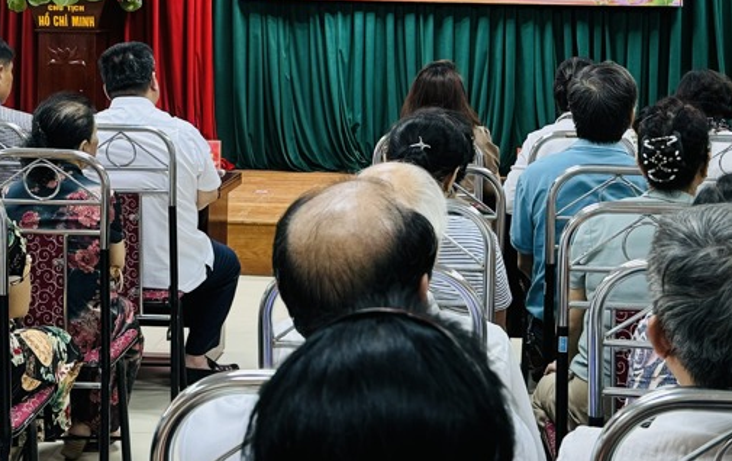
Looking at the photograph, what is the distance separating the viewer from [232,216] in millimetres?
6217

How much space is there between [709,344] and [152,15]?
645cm

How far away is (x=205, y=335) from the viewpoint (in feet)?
14.6

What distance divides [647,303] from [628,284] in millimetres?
103

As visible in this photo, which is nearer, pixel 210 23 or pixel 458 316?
pixel 458 316

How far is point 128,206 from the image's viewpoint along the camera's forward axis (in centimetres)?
376

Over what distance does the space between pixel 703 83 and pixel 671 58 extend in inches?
120

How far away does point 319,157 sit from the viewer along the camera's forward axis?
25.5 ft

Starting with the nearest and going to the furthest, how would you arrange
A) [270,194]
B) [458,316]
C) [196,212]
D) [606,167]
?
[458,316] → [606,167] → [196,212] → [270,194]

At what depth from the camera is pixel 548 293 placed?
3182 mm

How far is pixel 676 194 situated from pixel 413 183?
95 cm

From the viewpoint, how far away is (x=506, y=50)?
7569 millimetres

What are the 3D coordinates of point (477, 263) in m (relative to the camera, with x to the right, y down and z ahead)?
(0.24, 0.07, 2.88)

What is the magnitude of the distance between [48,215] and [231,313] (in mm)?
2254

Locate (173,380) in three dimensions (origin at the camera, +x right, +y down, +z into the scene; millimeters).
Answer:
(-577, 448, 4035)

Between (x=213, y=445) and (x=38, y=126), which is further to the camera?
(x=38, y=126)

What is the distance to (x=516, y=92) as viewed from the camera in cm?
764

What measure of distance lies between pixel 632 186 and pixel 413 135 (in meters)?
0.67

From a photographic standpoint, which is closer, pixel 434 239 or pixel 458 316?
pixel 434 239

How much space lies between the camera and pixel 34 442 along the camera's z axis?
3149 mm

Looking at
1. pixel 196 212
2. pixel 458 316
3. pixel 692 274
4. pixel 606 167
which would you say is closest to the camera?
pixel 692 274

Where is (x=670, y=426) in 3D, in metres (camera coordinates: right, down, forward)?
(0.35, 0.22, 1.53)

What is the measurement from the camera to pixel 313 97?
774cm
